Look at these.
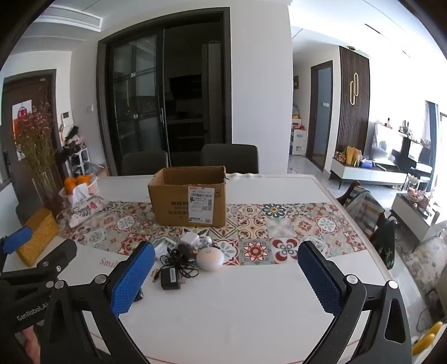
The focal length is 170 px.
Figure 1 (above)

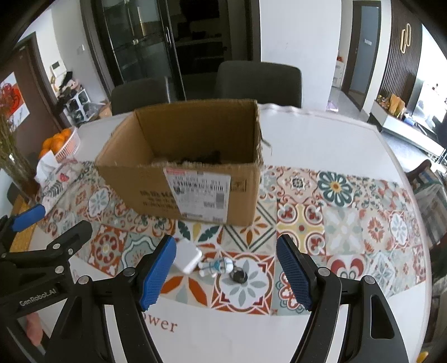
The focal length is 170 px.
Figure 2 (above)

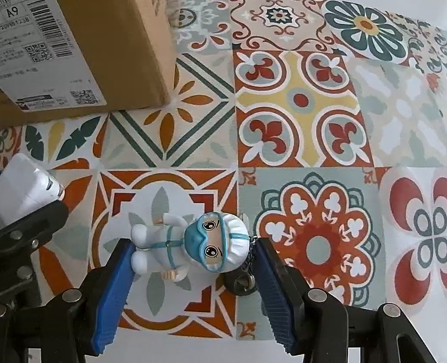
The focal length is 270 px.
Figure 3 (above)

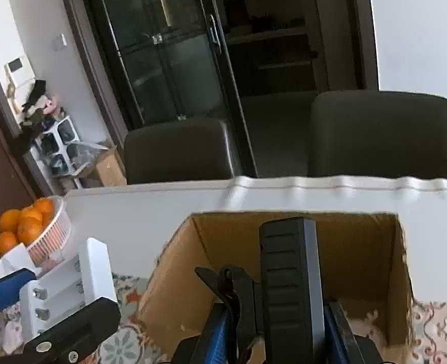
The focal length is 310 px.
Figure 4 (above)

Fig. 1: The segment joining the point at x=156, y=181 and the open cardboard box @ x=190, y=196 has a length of 15.5cm.
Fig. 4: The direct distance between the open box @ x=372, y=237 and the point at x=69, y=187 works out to 215.0cm.
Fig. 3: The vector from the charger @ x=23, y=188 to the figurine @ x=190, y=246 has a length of 11.5cm.
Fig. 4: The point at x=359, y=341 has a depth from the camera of 7.8cm.
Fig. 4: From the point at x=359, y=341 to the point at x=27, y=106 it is 236.7cm.
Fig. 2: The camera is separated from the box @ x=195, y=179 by 18.7cm.
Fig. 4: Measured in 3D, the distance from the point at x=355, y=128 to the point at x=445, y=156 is 23.8cm.
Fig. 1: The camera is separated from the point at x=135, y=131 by 174.3cm.
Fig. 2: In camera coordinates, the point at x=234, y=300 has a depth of 22.2cm.
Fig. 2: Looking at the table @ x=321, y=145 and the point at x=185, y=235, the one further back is the table @ x=321, y=145.
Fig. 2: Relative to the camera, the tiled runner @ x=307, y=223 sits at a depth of 28.2cm.
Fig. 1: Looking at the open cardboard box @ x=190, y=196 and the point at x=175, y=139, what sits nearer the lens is the open cardboard box @ x=190, y=196.
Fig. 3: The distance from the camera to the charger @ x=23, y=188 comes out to 12.9cm.
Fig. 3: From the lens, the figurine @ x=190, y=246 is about 9.7cm away.
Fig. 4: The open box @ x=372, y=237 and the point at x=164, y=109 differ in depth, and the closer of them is the open box @ x=372, y=237.
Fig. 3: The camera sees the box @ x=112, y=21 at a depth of 9.9cm.
